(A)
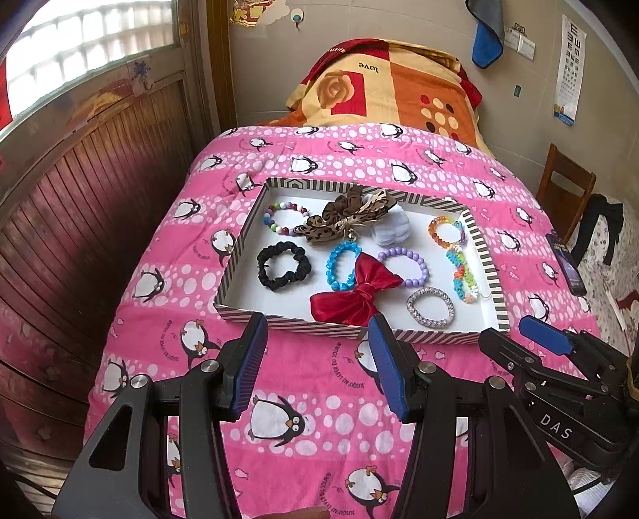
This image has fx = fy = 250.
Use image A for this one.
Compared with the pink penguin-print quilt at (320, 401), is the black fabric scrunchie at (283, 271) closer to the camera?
Nope.

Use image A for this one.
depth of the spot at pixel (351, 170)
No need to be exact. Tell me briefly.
The depth is 437 mm.

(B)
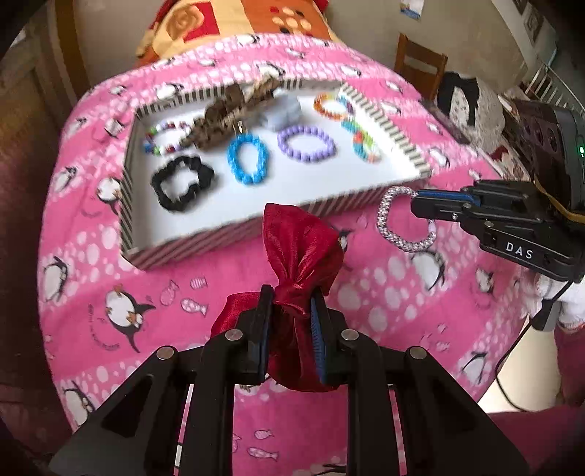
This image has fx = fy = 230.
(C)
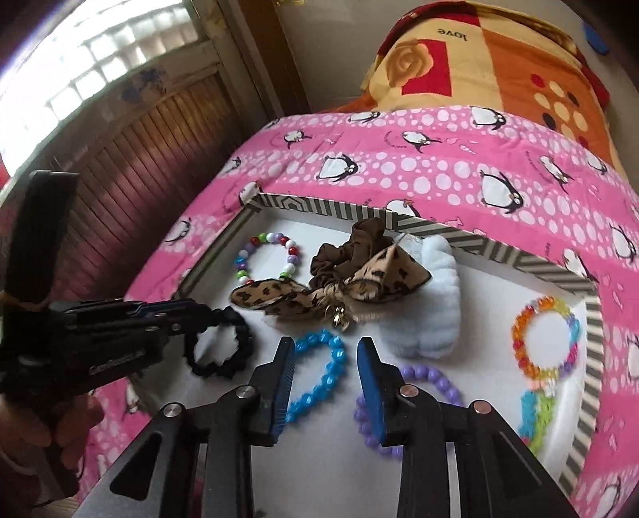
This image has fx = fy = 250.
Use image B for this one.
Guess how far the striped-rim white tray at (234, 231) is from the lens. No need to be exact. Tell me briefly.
167 mm from the camera.

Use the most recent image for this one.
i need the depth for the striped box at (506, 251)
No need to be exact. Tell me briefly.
It's roughly 137 mm from the lens.

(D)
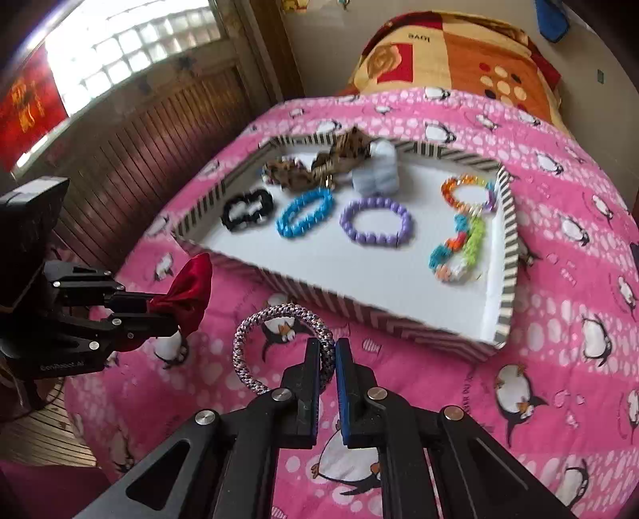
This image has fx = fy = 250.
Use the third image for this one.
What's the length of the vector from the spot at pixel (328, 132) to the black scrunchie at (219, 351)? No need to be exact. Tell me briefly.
About 333 mm apart.

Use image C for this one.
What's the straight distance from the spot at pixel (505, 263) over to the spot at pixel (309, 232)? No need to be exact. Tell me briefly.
About 177 mm, straight-line.

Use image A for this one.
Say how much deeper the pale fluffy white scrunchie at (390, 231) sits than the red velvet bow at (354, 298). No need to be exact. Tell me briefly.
That's about 56 mm.

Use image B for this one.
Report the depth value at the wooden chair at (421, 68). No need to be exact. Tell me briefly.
Somewhere near 747 mm.

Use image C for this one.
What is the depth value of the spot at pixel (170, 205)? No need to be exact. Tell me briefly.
425 mm.

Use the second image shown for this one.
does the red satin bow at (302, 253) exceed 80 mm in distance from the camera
Yep.

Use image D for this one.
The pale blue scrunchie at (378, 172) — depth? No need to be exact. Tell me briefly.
Roughly 224 mm from the viewpoint.

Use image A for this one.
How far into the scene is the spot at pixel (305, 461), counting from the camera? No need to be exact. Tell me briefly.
167 mm or so.

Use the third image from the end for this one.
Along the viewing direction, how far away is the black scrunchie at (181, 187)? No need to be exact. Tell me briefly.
Close to 205 mm.

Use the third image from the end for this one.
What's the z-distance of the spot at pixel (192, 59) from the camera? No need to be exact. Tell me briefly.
Roughly 321 mm from the viewpoint.

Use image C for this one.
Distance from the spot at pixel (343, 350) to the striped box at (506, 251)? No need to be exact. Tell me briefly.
Roughly 137 mm in a straight line.

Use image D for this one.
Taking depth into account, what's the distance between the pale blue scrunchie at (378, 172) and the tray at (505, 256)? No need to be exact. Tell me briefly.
144 mm or so.

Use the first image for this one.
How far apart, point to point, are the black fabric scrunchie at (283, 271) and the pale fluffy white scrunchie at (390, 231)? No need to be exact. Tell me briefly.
roughly 145 mm

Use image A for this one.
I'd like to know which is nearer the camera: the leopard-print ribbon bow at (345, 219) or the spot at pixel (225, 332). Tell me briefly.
The spot at pixel (225, 332), it seems.

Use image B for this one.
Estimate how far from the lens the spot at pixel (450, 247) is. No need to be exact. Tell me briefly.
That's 226 mm.

